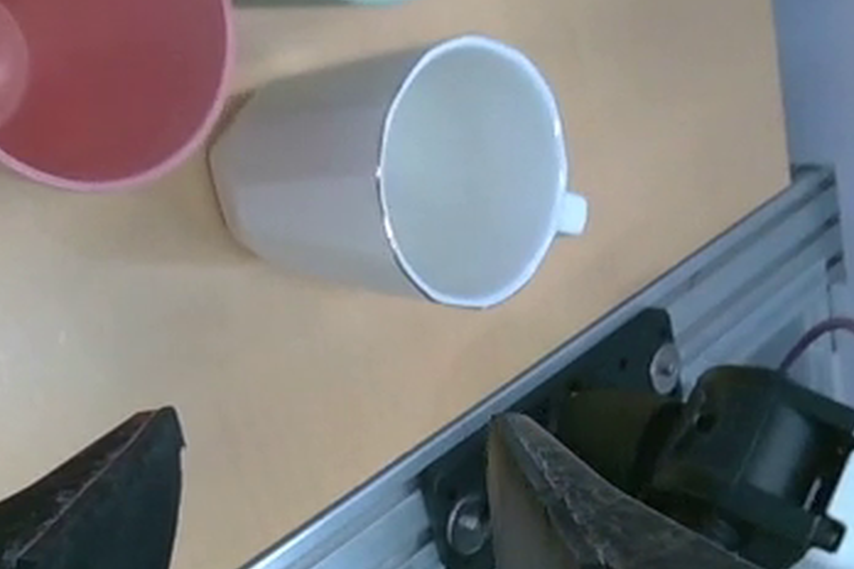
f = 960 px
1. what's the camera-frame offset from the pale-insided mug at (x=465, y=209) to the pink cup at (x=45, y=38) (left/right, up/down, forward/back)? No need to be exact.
left 13 centimeters; up 5 centimeters; back 3 centimeters
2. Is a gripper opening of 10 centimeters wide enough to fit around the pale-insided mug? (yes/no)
yes
